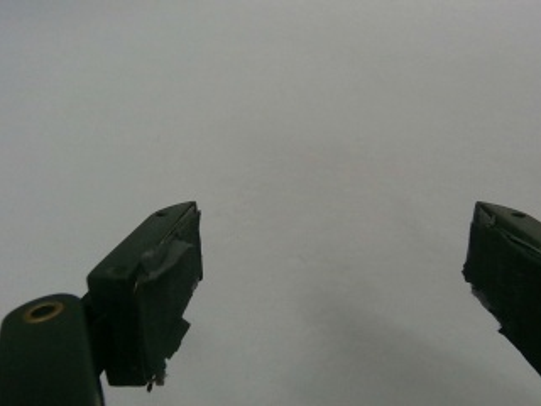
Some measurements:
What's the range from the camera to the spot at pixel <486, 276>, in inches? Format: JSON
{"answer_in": 3.2}
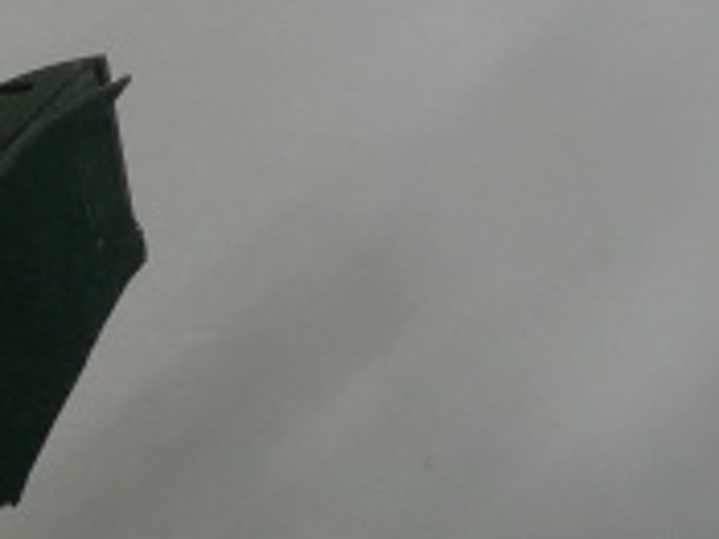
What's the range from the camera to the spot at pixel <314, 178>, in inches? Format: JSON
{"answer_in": 6.1}
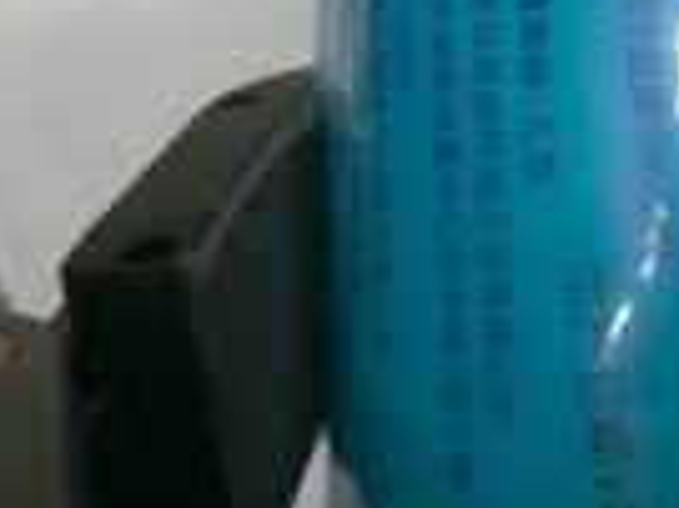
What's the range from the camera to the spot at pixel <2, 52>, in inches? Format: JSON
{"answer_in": 9.8}
